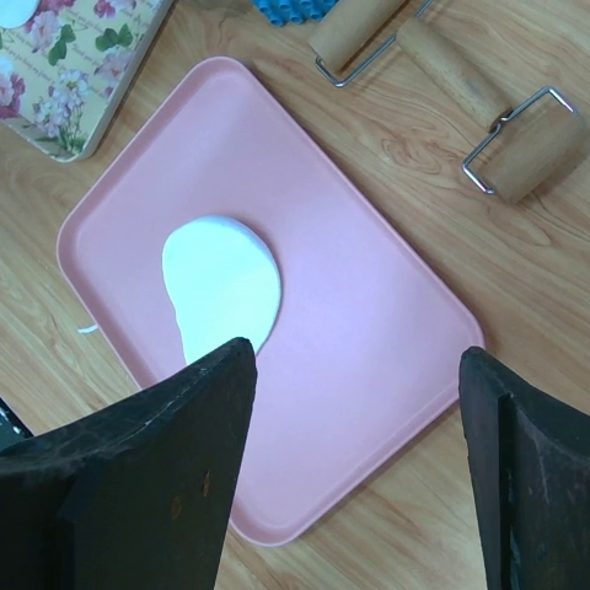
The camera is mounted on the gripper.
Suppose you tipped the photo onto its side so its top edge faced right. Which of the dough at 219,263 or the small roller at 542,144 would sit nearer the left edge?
The dough.
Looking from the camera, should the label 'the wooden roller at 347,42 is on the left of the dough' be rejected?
Yes.
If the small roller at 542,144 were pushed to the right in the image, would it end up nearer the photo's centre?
No.
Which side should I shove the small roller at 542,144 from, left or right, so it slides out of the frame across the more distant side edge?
Right.
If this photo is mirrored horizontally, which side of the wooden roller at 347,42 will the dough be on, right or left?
Right.
